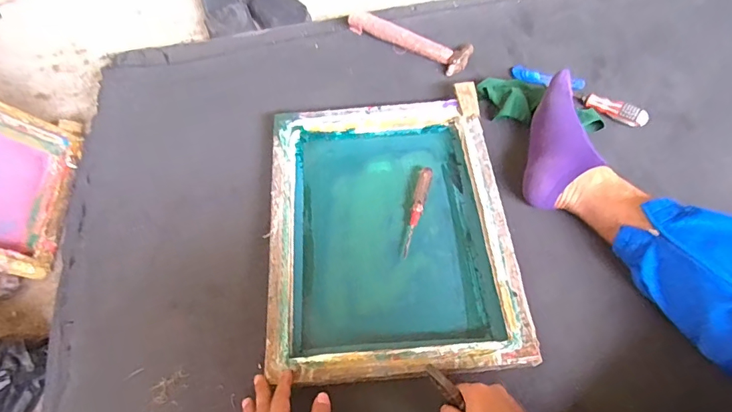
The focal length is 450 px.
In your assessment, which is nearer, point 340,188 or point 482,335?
point 482,335

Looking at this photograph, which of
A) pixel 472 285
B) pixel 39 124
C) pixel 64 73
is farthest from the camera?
pixel 64 73

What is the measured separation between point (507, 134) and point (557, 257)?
24.3cm

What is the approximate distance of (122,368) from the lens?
603 mm

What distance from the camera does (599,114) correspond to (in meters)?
0.801

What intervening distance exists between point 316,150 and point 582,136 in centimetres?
43.4

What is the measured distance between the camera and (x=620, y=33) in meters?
0.928

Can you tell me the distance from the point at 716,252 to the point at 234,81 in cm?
82.3

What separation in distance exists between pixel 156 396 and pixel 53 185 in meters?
0.457

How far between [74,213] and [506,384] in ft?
2.285

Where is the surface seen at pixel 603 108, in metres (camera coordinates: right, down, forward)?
(0.423, -0.175, 0.799)

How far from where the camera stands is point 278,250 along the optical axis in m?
0.670

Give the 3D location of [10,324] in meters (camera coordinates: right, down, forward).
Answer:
(-0.544, 0.181, 0.686)

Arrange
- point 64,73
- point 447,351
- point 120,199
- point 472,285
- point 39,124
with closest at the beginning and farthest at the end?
point 447,351, point 472,285, point 120,199, point 39,124, point 64,73

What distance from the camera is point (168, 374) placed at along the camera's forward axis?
0.610 m

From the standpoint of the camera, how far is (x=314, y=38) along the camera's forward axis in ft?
3.001

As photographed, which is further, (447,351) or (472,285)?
(472,285)

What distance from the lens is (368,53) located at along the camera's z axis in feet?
2.968

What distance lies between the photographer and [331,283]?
0.676m

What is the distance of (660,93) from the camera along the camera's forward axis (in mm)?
846

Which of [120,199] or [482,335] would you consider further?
[120,199]

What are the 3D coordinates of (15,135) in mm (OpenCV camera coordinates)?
(-617, -124, 790)

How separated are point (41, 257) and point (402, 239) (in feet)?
1.947
